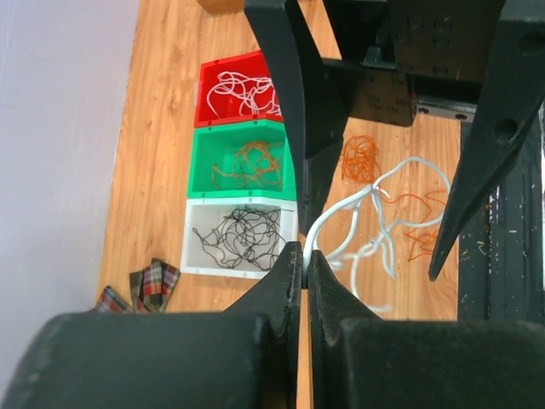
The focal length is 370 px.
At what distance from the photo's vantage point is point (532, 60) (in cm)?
10.6

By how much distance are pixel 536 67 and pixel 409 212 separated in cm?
43.4

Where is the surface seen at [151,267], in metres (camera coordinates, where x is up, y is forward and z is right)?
(-0.121, 0.722, -0.229)

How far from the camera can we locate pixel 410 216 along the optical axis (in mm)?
518

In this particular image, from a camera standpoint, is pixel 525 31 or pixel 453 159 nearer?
pixel 525 31

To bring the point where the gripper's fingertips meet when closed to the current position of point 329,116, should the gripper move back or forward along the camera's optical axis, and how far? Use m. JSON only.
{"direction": "forward", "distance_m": 0.041}

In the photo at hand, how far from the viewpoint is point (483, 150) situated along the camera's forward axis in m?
0.13

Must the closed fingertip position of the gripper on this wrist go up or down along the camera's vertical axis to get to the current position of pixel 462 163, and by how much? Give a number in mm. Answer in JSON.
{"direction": "up", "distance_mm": 37}

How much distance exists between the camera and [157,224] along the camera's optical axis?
2.473ft

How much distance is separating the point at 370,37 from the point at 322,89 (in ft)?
0.11

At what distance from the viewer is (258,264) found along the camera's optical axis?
2.012 feet

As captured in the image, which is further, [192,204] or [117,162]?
[117,162]

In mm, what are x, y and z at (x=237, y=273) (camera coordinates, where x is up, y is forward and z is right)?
(-102, 552, -51)

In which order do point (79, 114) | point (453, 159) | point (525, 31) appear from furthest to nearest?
point (79, 114), point (453, 159), point (525, 31)

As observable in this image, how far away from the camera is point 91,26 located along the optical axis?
795mm

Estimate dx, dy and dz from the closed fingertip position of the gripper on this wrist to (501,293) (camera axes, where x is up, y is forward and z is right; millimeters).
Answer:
(-95, 298, 282)

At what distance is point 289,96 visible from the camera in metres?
0.17

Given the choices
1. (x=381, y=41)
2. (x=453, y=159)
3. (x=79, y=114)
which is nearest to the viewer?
(x=381, y=41)

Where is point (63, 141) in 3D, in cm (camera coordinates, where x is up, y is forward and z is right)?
(12.1, 74.7, -40.1)

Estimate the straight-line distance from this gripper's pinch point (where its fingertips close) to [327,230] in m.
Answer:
0.43

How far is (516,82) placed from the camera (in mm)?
113

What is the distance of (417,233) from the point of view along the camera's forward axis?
509 millimetres

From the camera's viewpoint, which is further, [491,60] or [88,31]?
[88,31]

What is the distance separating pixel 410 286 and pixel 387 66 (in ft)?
1.33

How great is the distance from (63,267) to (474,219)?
2.427ft

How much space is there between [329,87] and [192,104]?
626mm

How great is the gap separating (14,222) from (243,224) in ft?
1.30
